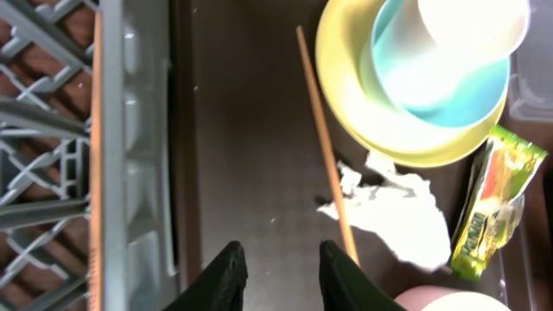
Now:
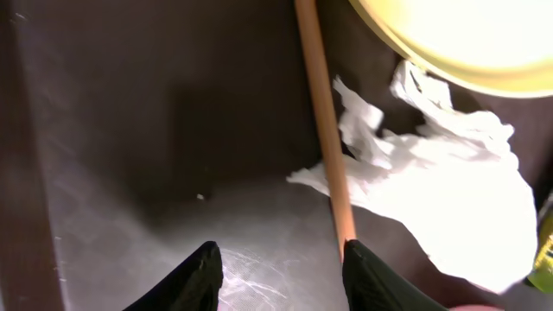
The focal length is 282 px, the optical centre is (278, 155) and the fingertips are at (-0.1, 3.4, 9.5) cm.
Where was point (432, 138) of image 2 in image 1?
[387, 188]
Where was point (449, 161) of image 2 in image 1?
[396, 199]
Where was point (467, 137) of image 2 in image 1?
[404, 186]
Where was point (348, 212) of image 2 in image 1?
[348, 229]
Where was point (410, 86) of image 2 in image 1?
[375, 163]
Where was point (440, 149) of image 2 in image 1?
[391, 193]
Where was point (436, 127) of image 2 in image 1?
[389, 182]
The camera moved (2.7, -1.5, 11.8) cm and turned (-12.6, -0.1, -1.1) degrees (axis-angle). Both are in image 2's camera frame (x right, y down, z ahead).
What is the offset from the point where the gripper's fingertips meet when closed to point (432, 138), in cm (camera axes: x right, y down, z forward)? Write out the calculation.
In image 1: (387, 188)
Lens distortion: small
With the camera's turn undone = (387, 188) rotated by (12.6, 0.1, 1.1) degrees = (387, 128)
Shift in x = 387 − 432 = -45 px
Pixels from centre = 387 − 278 = 109 px
Depth = (focal length × move right − pixels from centre × move ahead) ÷ shift = (282 × 2.7 − 109 × 11.8) ÷ (-45) = (761.4 − 1286.2) ÷ (-45) = -524.8 ÷ (-45) = 11.7 cm
Right of the camera = (x − centre x) × depth ÷ focal length = (432 − 278) × 11.7 ÷ 282 = 6.4 cm
Down from the camera = (y − centre y) × depth ÷ focal length = (138 − 155) × 11.7 ÷ 282 = -0.7 cm
Offset = (right, down, depth) − fingertips = (6.4, -0.7, 11.7) − (-0.1, 3.4, 9.5) = (6.5, -4.1, 2.2) cm
Is that point where the fingertips would close? no
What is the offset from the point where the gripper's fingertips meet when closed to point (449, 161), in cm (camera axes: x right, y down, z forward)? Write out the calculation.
In image 1: (396, 199)
Lens distortion: small
With the camera's turn undone = (396, 199) rotated by (12.6, 0.1, 1.1) degrees = (395, 139)
Shift in x = 395 − 449 = -54 px
Pixels from centre = 395 − 278 = 117 px
Depth = (focal length × move right − pixels from centre × move ahead) ÷ shift = (282 × 2.7 − 117 × 11.8) ÷ (-54) = (761.4 − 1380.6) ÷ (-54) = -619.2 ÷ (-54) = 11.5 cm
Right of the camera = (x − centre x) × depth ÷ focal length = (449 − 278) × 11.5 ÷ 282 = 7.0 cm
Down from the camera = (y − centre y) × depth ÷ focal length = (161 − 155) × 11.5 ÷ 282 = 0.2 cm
Offset = (right, down, depth) − fingertips = (7.0, 0.2, 11.5) − (-0.1, 3.4, 9.5) = (7.1, -3.2, 2.0) cm
Is that point where the fingertips would close? no
